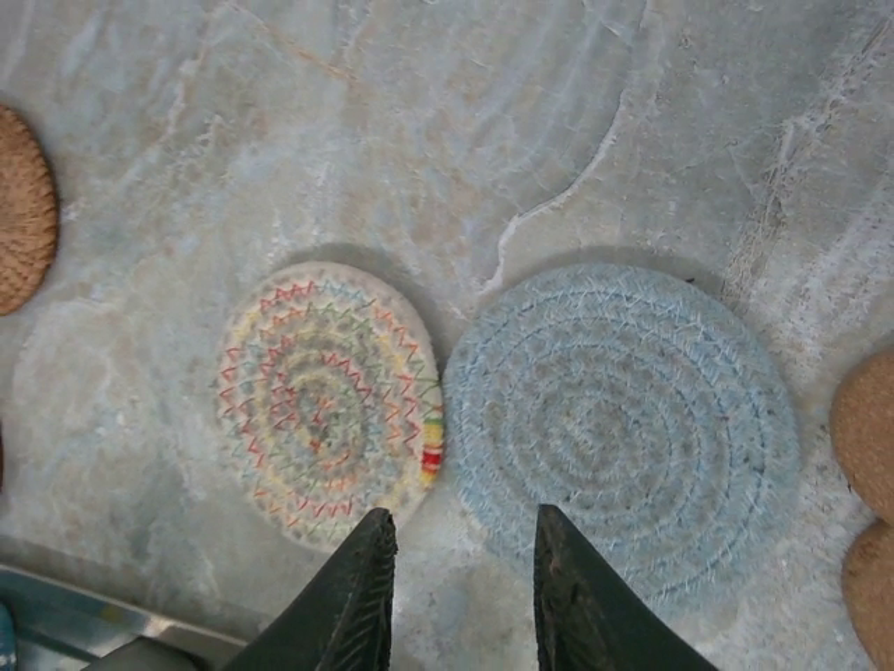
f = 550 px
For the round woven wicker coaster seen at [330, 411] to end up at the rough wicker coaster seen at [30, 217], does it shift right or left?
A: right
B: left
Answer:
B
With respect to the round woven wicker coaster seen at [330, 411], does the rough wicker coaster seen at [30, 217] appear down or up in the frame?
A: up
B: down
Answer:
A
